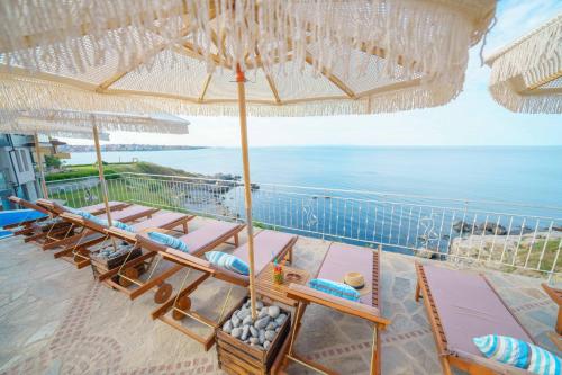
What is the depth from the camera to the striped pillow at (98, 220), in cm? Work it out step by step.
Edge pixels: (88, 218), (108, 225)
Real size across the line of sight: about 31.9 cm
Apparent size = sqrt((108 - 88)^2 + (225 - 218)^2) = 21 px
Focal length: about 210 px
Depth = focal length * real size / apparent size = 210 * 31.9 / 21 = 319.0 cm
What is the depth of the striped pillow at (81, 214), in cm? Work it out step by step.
Edge pixels: (71, 210), (93, 218)
Real size across the line of sight: about 37.7 cm
Apparent size = sqrt((93 - 71)^2 + (218 - 210)^2) = 23 px
Depth = focal length * real size / apparent size = 210 * 37.7 / 23 = 344.2 cm
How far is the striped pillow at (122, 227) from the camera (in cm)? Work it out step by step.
Edge pixels: (112, 222), (134, 230)
Real size across the line of sight: about 36.9 cm
Apparent size = sqrt((134 - 112)^2 + (230 - 222)^2) = 23 px
Depth = focal length * real size / apparent size = 210 * 36.9 / 23 = 336.9 cm
